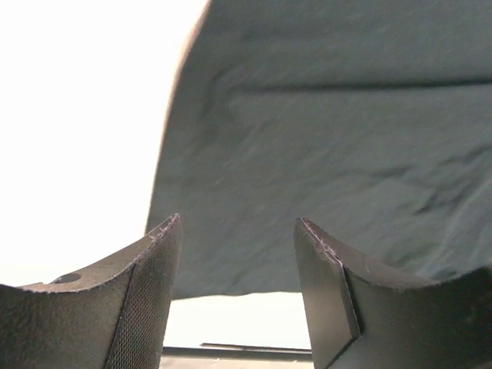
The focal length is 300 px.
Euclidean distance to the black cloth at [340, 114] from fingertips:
15.3 centimetres
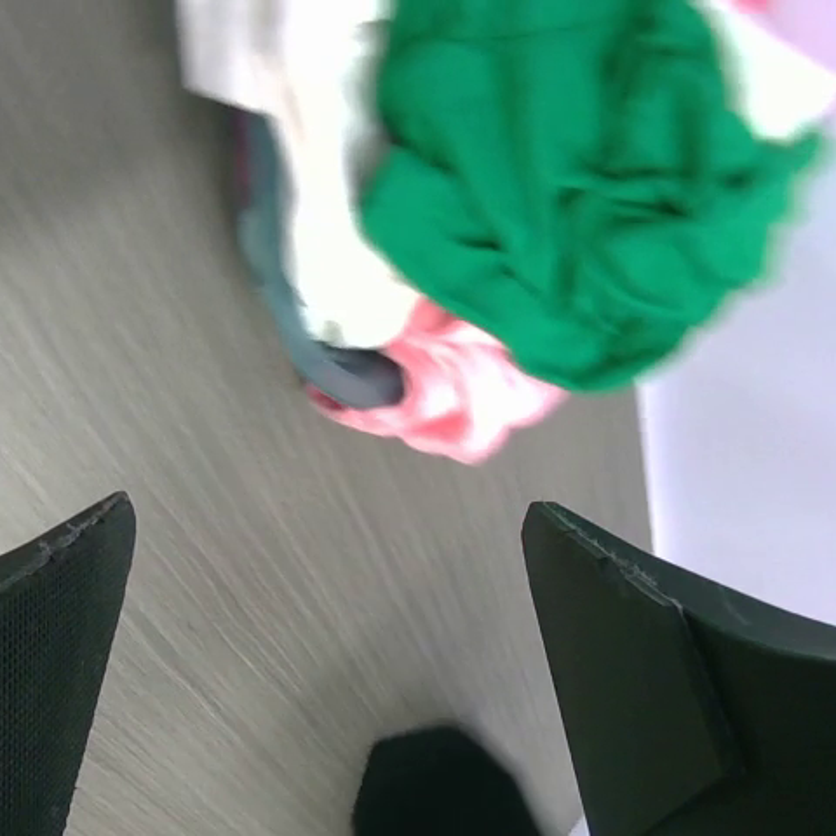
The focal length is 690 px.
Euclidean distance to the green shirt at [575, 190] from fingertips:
26.0 centimetres
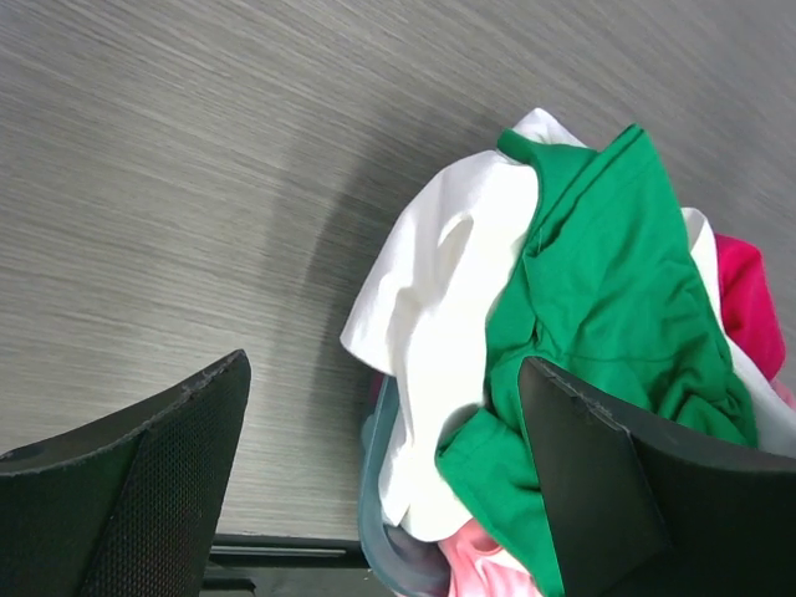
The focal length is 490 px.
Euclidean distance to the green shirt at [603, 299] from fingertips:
17.7 centimetres
